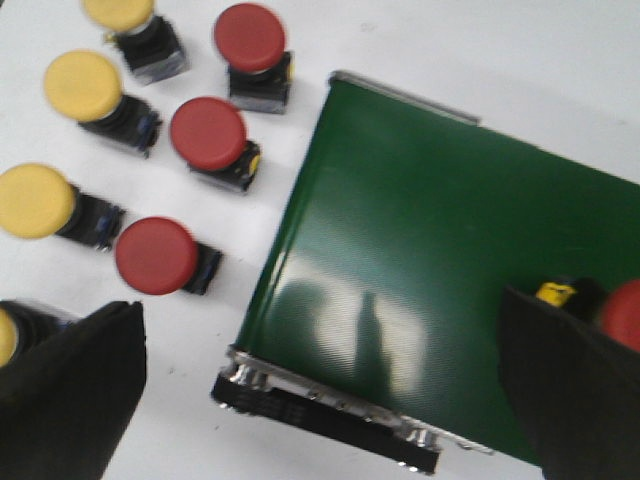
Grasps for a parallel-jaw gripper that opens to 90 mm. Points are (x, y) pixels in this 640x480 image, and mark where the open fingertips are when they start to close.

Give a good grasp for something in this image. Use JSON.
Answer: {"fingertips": [[168, 174], [265, 124]]}

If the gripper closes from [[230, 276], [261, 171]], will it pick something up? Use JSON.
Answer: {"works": false, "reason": "slips"}

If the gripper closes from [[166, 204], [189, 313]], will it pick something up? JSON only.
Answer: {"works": true}

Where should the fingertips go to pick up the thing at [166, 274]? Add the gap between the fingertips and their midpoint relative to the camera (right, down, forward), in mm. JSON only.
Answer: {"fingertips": [[153, 315], [189, 206]], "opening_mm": 60, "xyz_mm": [-79, 22, 262]}

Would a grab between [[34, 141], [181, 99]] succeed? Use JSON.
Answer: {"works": true}

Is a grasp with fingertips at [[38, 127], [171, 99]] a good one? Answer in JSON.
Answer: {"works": true}

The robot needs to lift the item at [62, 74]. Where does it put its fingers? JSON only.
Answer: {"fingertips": [[62, 142], [144, 70]]}

